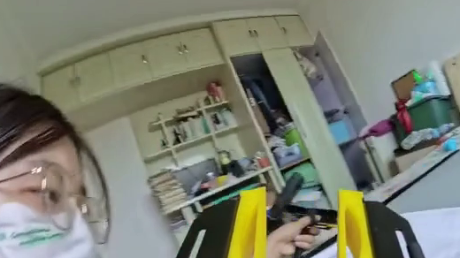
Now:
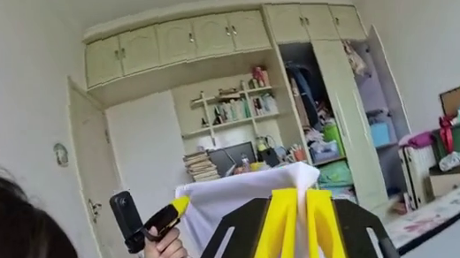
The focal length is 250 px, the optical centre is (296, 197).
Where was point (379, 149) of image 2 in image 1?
[342, 146]
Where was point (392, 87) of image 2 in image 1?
[345, 86]
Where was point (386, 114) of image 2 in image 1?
[342, 112]
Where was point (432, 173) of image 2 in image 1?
[396, 155]
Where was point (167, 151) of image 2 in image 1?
[130, 177]
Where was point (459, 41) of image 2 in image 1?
[402, 29]
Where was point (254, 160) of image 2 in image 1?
[219, 174]
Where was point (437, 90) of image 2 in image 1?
[388, 80]
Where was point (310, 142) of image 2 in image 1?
[273, 148]
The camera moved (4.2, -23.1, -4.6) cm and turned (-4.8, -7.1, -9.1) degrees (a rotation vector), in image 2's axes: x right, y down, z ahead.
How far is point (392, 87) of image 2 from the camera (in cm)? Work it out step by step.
Same point in image 1: (345, 86)
Lens distortion: too large to triangulate
Depth by eye ≈ 378.6 cm
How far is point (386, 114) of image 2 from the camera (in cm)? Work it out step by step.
Same point in image 1: (342, 112)
Lens distortion: too large to triangulate
Depth by eye ≈ 409.0 cm
